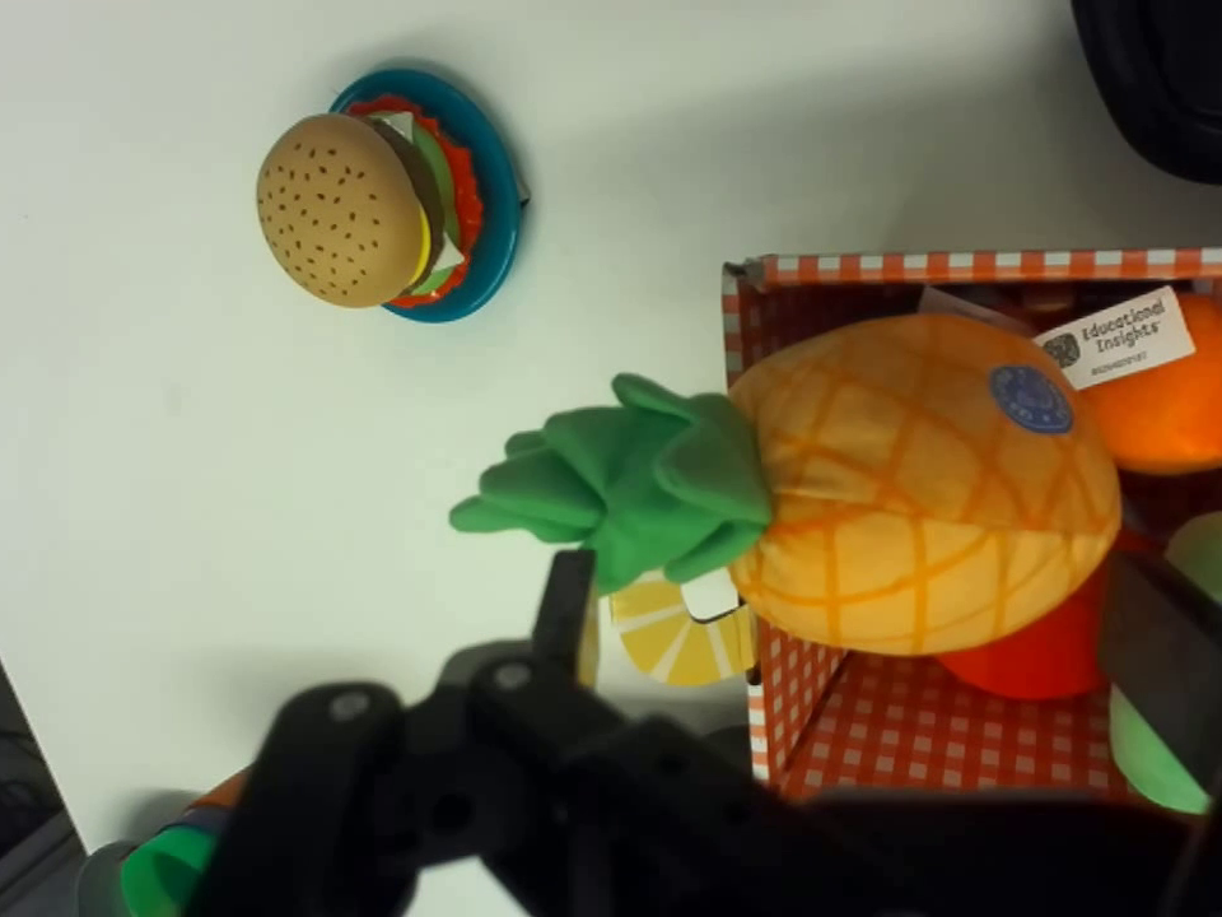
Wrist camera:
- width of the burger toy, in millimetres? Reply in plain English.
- Around 92 millimetres, I'd say.
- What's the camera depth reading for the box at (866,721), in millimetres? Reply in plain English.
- Maybe 340 millimetres.
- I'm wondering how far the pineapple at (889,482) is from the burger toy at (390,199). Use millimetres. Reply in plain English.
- It's about 212 millimetres.
